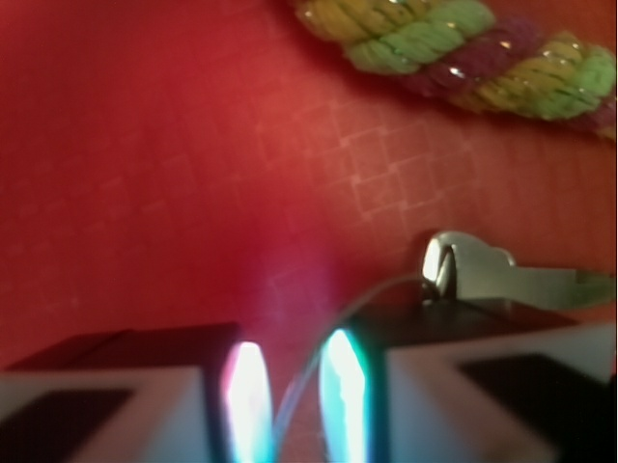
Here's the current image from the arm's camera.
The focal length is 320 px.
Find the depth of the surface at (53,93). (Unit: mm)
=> 69
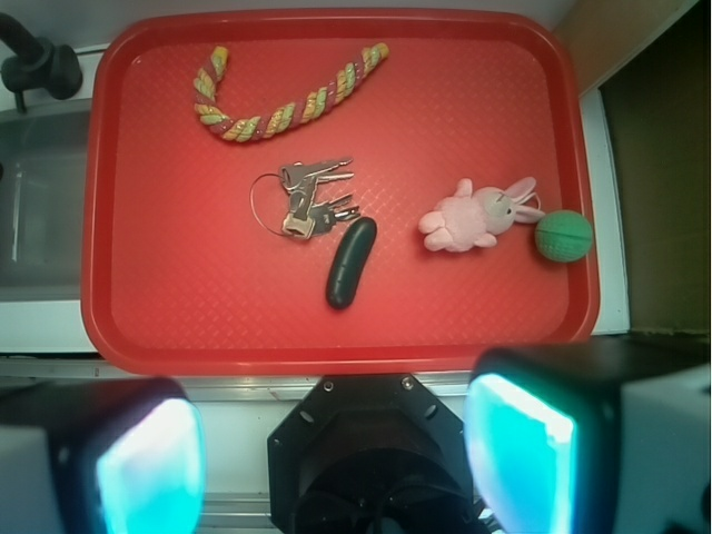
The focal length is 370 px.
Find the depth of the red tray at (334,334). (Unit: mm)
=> 288
